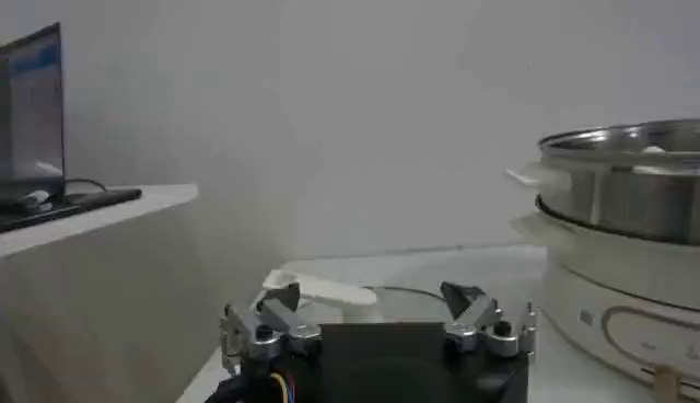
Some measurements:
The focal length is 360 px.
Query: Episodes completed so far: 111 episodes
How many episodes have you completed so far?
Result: 111 episodes
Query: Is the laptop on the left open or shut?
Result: The laptop is open.
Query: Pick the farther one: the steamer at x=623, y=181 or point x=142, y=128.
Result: point x=142, y=128
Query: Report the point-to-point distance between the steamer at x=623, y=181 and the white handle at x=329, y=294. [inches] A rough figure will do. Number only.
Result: 13
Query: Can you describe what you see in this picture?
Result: Your gripper is over a white table with a white and silver steamer on the right and a white object behind the gripper, while a laptop sits on a white surface to the left in front of a plain wall.
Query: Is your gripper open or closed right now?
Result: It is open.
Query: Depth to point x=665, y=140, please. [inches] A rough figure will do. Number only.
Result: 18
